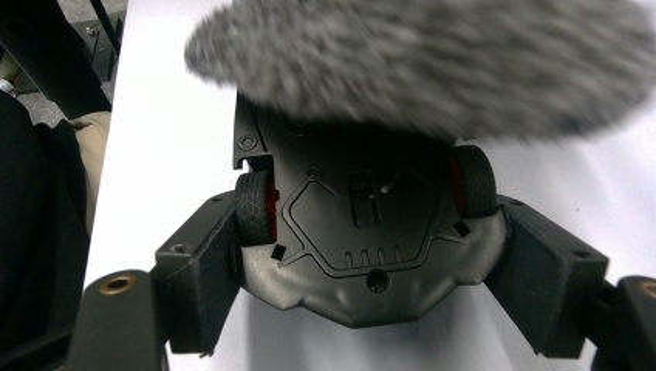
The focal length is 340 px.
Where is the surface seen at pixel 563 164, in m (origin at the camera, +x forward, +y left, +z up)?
(0.126, -0.089, 0.008)

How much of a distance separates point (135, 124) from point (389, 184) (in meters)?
0.124

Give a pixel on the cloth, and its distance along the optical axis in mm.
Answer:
[432,62], 54 mm

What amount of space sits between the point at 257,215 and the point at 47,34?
1.409 ft

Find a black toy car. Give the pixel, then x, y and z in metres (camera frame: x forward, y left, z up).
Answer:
(364, 224), at (0.076, -0.008, -0.009)

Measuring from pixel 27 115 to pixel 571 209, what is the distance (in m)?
0.323

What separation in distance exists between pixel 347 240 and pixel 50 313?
0.632ft

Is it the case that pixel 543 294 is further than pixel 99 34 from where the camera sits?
No

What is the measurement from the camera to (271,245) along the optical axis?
7.6 centimetres

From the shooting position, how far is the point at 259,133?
0.082m

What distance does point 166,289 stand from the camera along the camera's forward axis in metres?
0.062

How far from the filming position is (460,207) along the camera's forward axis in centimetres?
7.6

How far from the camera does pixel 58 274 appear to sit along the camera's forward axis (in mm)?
186

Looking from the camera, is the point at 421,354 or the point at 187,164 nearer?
the point at 421,354

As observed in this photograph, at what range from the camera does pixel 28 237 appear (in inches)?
7.08

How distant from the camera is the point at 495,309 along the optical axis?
0.106 meters

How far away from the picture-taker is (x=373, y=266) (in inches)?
2.85

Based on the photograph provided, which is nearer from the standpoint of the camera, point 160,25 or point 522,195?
point 522,195

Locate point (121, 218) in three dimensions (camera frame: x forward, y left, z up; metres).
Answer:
(0.128, 0.079, -0.013)
